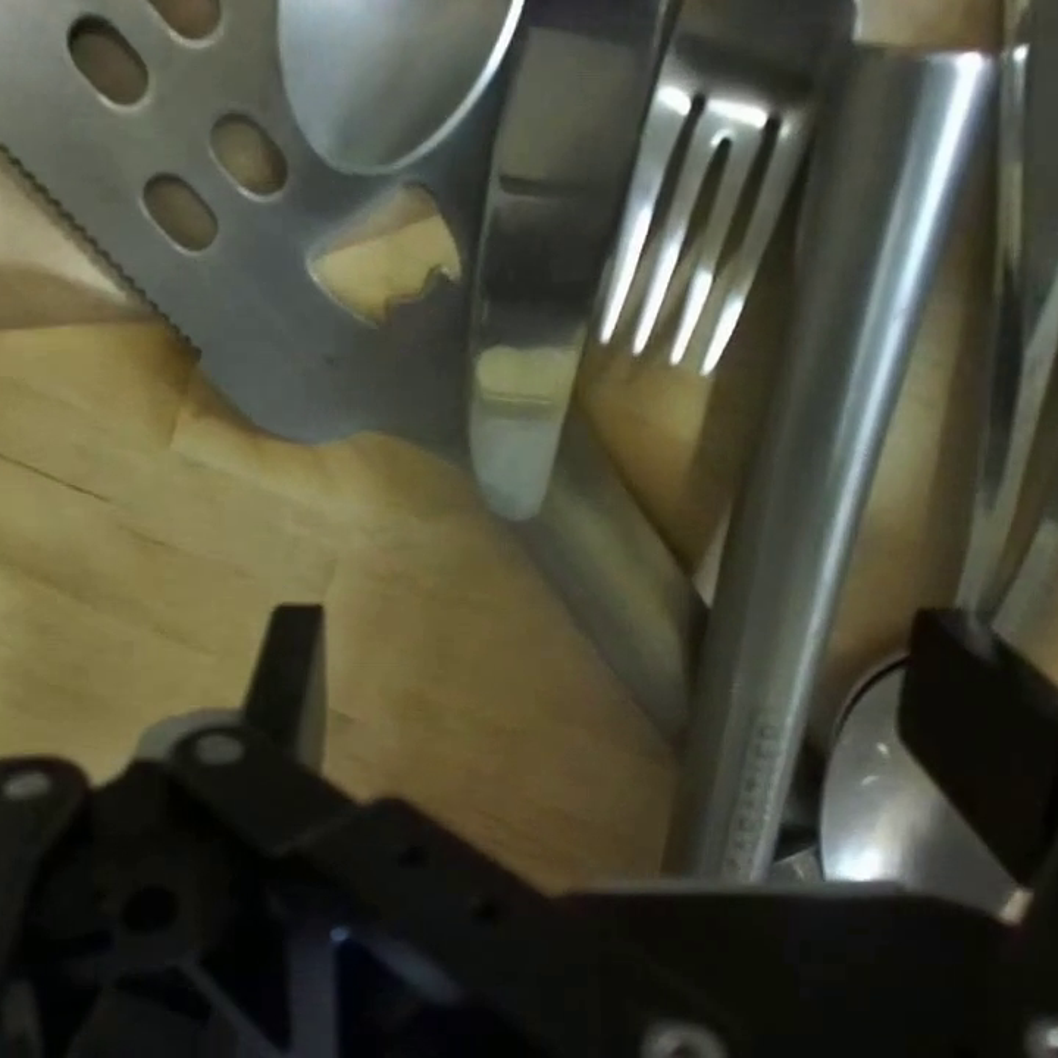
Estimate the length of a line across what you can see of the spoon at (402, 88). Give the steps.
Real span ~ 3.2 cm
Edge pixels: (284, 88), (484, 88)
Span in the image = 484 - 284 = 200 px
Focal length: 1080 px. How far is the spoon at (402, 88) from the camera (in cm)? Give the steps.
Distance = focal length * real span / span in the image = 1080 * 3.2 / 200 = 17.3 cm
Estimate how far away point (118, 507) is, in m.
0.233
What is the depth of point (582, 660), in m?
0.228
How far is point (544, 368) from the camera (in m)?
0.198
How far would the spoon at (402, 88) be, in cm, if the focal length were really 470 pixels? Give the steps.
Distance = focal length * real span / span in the image = 470 * 3.2 / 200 = 7.5 cm
